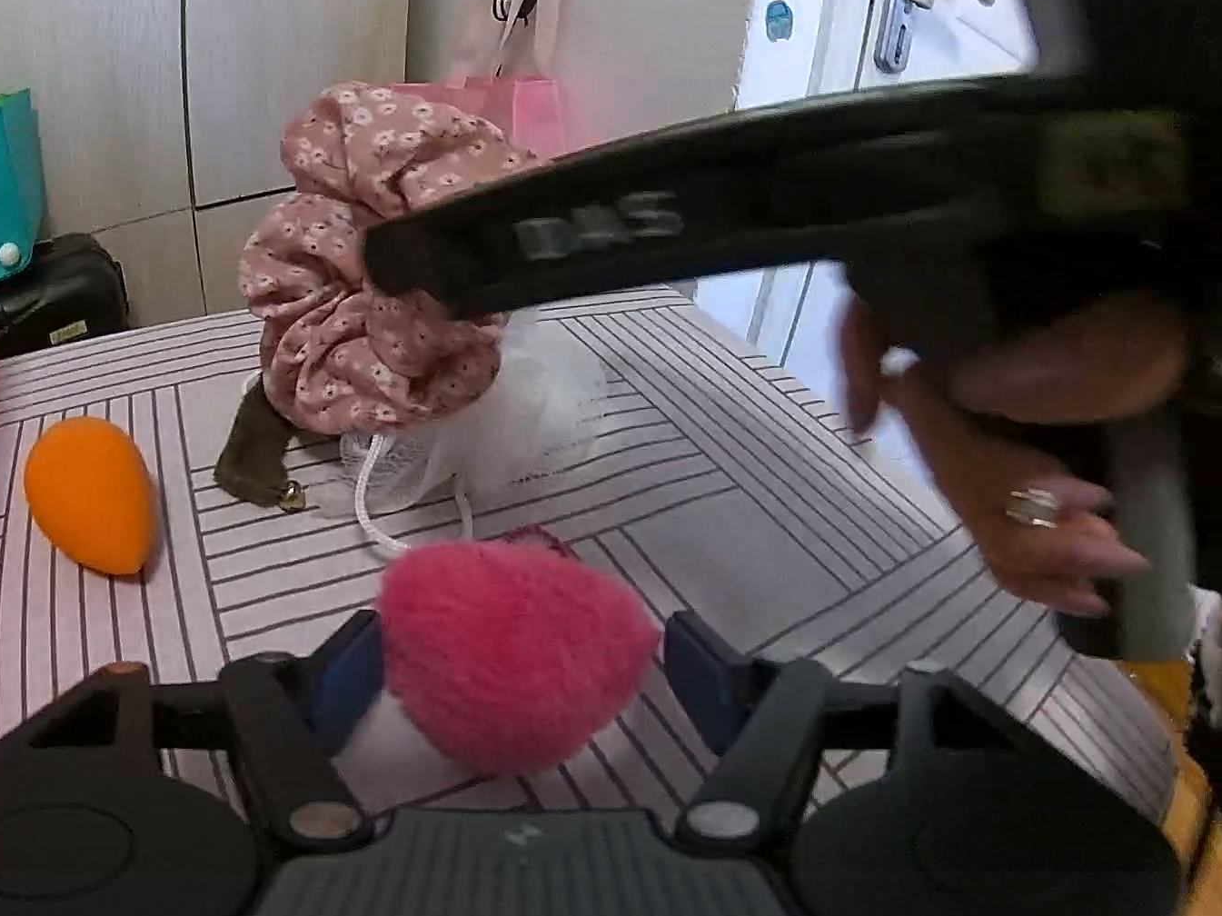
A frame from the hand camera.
### If the pink pompom at (514, 649) and the orange ball at (85, 476) exchange spots in this image, where does the pink pompom at (514, 649) sit relative to the orange ball at (85, 476), right or left?
left

### Which direction, left or right as seen by the camera, moves the orange ball at (85, 476) horizontally farther from the pink pompom at (514, 649)?
left

### If the items were numbered upward starting from the bottom of the picture, which of the orange ball at (85, 476) or the pink pompom at (514, 649) gets the smaller number?
the pink pompom

